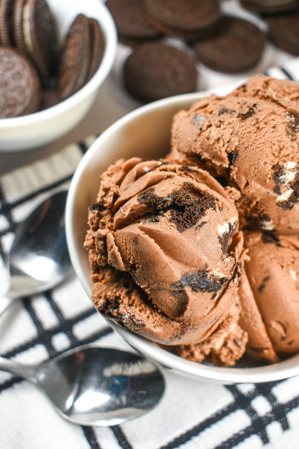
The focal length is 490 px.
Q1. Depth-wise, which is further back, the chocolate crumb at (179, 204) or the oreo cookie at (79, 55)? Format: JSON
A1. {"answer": "oreo cookie"}

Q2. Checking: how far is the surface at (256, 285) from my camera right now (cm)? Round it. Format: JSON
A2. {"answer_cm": 20}

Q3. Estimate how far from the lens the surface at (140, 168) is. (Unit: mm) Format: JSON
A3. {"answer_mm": 187}

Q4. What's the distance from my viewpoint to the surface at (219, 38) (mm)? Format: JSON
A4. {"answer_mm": 317}

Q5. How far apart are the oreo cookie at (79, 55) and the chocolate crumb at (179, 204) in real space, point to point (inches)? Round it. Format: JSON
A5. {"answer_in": 5}

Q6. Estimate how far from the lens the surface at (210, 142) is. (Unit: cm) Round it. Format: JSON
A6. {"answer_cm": 19}

